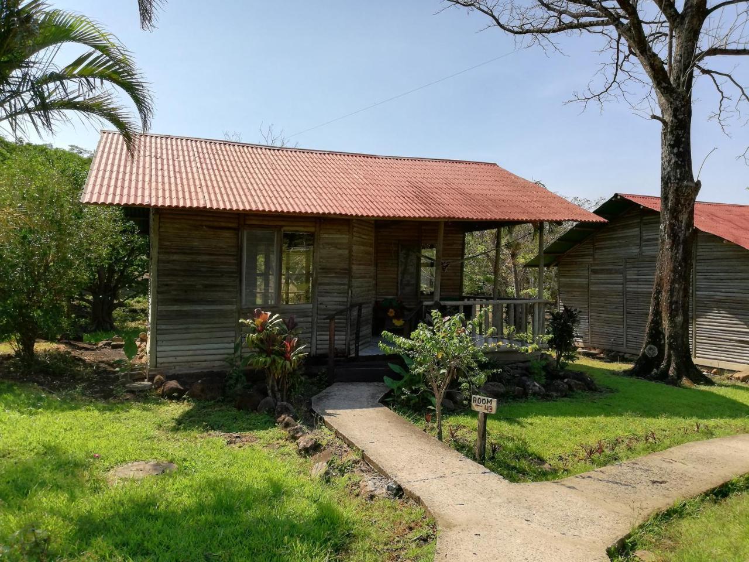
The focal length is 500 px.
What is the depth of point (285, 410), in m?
7.363
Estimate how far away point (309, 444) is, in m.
5.961
